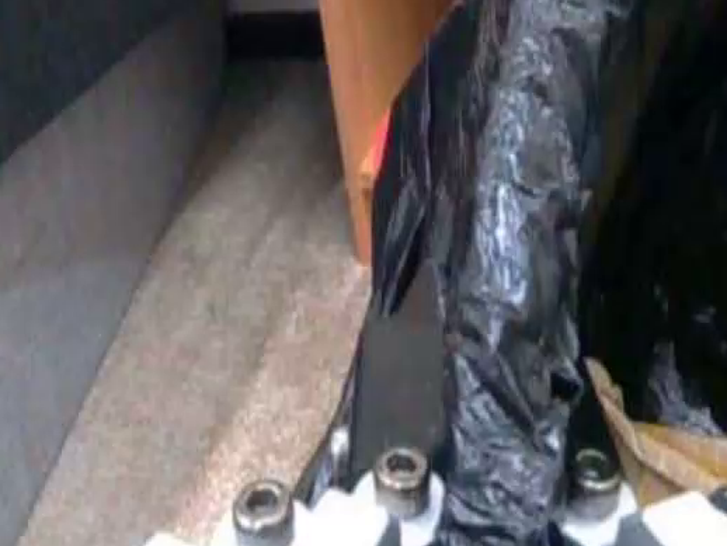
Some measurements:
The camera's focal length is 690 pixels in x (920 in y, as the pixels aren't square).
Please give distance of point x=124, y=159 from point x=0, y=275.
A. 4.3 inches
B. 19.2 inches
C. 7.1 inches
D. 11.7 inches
C
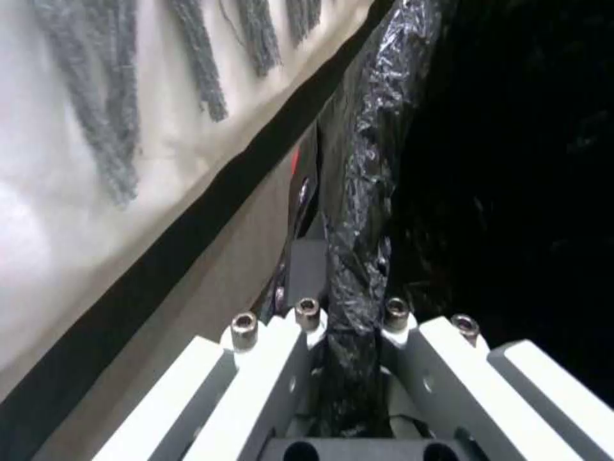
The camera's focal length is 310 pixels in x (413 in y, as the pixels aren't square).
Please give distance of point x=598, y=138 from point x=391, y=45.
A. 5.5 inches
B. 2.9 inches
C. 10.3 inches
A
